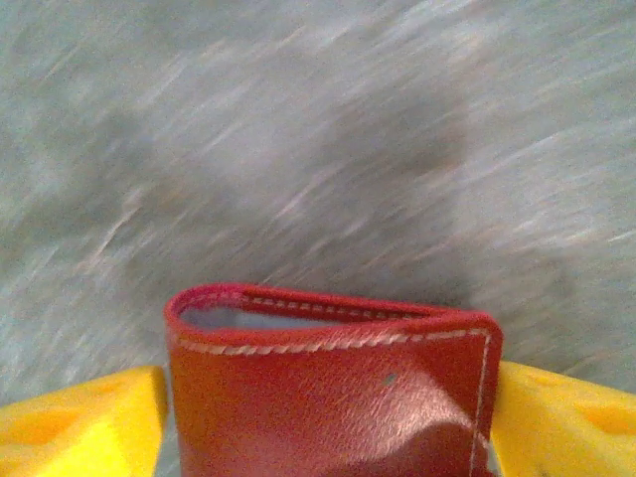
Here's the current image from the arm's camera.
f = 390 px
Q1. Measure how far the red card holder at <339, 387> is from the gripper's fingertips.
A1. That's about 20 mm.

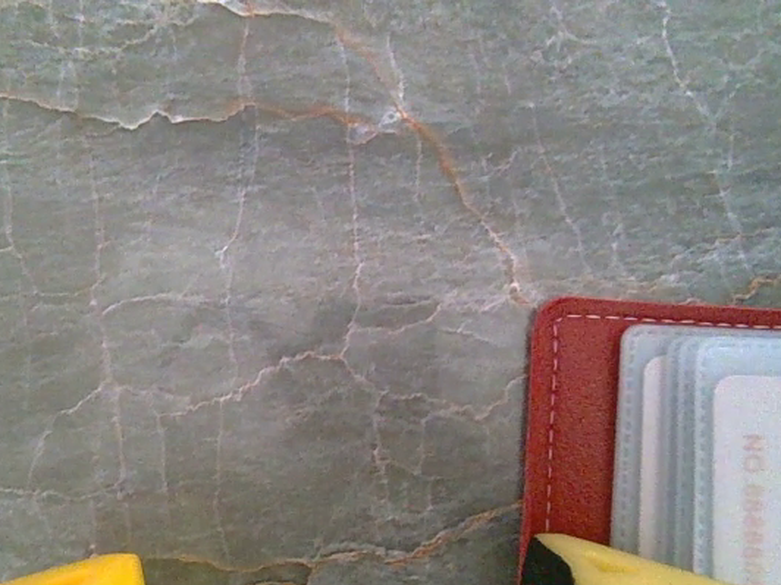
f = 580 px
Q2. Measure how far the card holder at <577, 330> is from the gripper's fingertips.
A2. That's about 57 mm.

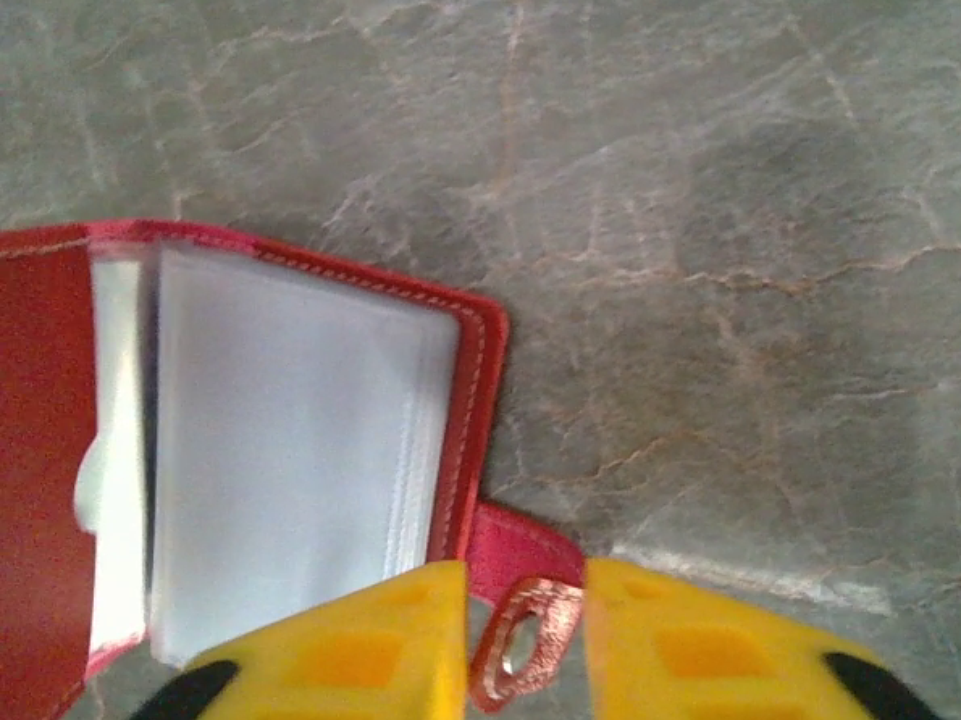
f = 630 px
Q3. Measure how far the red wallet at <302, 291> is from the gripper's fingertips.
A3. That's about 68 mm.

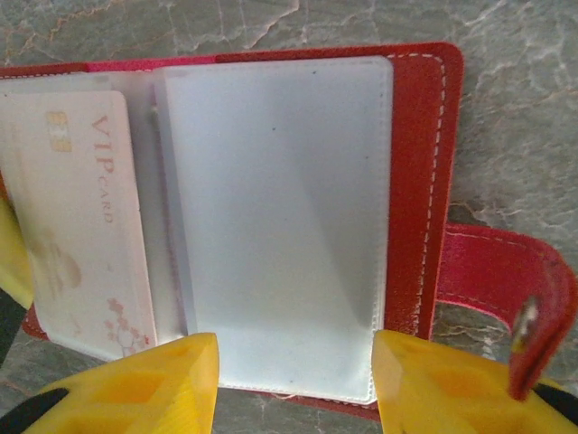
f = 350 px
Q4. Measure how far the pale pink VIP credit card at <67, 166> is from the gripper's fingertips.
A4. That's about 84 mm.

